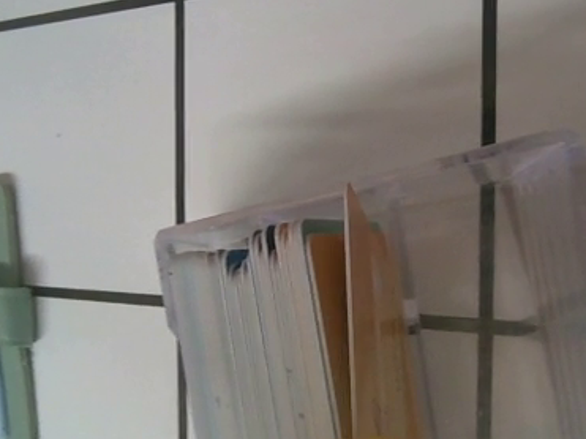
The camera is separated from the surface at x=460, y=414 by 16 centimetres.
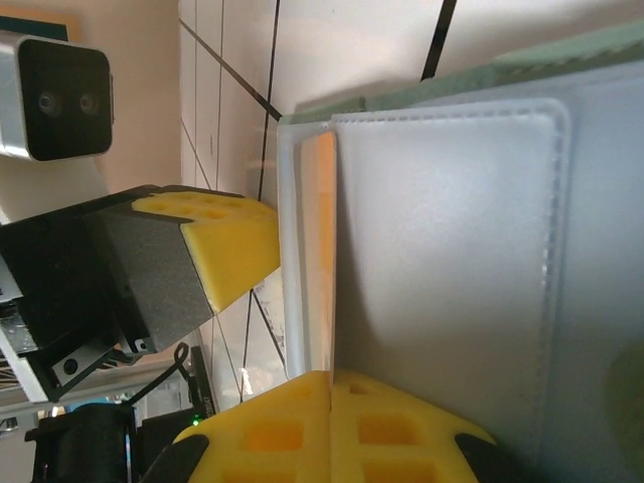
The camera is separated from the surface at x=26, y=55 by 13 centimetres.
